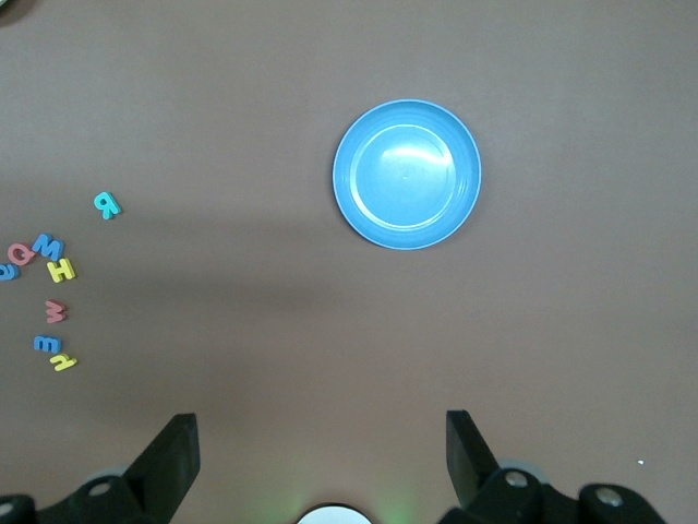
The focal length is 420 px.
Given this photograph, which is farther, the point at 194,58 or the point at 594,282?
the point at 594,282

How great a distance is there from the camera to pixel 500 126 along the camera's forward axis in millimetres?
565

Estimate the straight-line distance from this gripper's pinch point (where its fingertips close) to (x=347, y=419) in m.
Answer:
0.538

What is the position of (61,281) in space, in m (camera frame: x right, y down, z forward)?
(-0.435, 0.026, 0.627)

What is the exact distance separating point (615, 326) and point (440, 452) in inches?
13.01

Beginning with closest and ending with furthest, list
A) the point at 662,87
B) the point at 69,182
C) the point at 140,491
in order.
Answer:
the point at 140,491 → the point at 662,87 → the point at 69,182

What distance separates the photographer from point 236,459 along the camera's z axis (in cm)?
69.1

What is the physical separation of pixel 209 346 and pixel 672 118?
726 millimetres

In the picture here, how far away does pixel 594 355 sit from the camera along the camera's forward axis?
63.1 centimetres

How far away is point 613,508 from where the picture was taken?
0.300ft

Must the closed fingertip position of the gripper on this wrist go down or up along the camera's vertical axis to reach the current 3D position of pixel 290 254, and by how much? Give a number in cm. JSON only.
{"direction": "up", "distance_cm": 7.3}

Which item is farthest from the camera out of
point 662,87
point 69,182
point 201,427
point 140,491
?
point 201,427

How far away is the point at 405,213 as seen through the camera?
0.590 metres

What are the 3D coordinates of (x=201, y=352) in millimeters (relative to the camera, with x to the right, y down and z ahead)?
(-232, 136, 651)

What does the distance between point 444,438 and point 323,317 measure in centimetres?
27.8

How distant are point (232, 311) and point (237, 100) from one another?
0.300 metres

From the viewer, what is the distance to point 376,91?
1.841 ft

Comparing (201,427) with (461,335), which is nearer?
(461,335)

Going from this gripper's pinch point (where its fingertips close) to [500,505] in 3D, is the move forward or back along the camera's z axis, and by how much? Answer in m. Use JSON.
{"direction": "back", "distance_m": 0.069}

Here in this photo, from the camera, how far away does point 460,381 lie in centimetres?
64.8

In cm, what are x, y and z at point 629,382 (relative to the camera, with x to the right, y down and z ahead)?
(42.6, 18.2, 64.0)

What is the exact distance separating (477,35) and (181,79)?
39.5cm

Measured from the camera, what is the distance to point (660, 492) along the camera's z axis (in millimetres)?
680

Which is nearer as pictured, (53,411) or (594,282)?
(594,282)

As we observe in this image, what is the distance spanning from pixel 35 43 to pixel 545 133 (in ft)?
2.279

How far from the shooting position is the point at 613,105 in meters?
0.554

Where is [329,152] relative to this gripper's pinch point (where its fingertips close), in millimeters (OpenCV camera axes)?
(-19, -213, 416)
